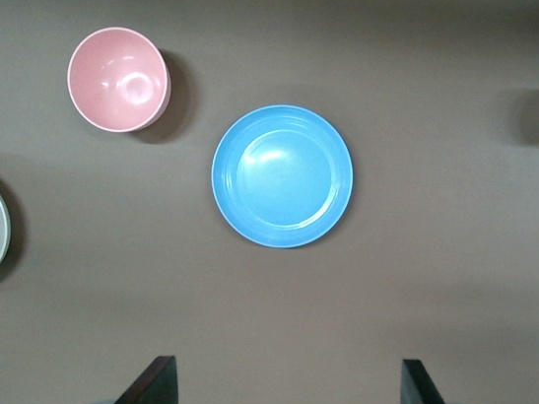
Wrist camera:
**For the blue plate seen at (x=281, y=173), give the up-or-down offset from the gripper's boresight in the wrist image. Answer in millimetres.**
94 up

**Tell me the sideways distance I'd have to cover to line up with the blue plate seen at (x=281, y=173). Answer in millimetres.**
38 left

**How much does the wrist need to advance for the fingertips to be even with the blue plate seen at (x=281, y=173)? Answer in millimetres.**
401

